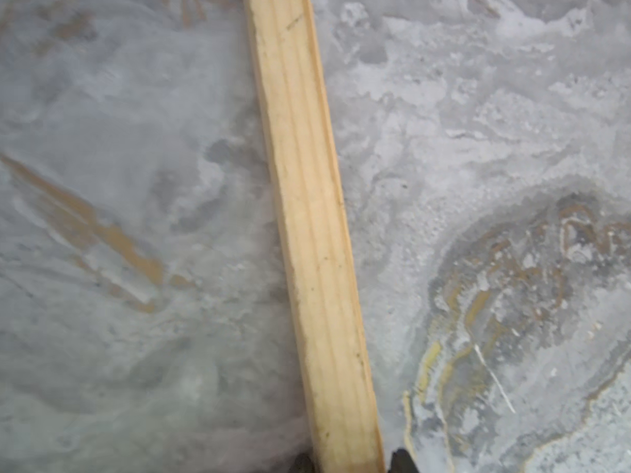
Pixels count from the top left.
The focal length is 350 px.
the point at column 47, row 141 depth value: 102mm
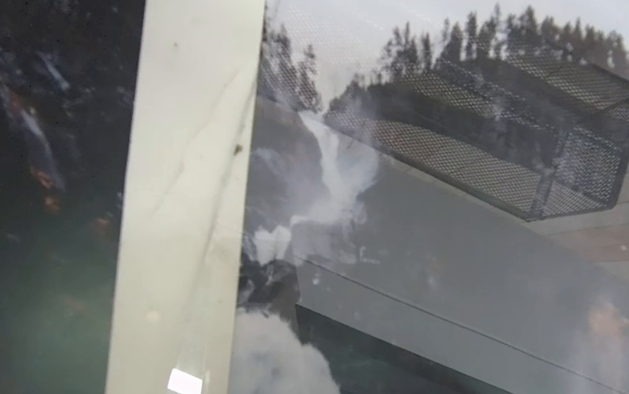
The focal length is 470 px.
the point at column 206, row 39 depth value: 113mm
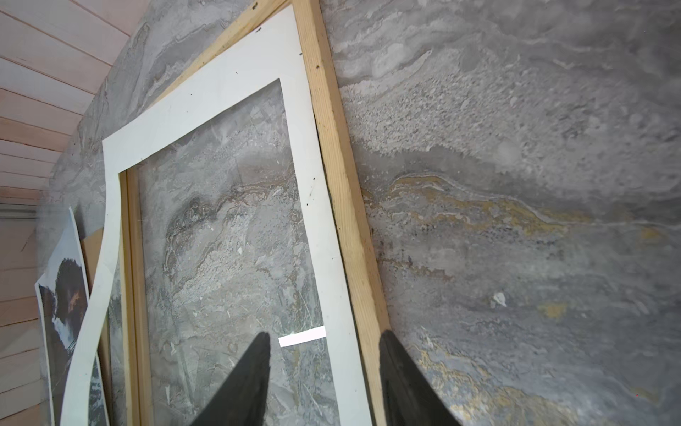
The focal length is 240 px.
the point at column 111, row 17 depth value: 348mm
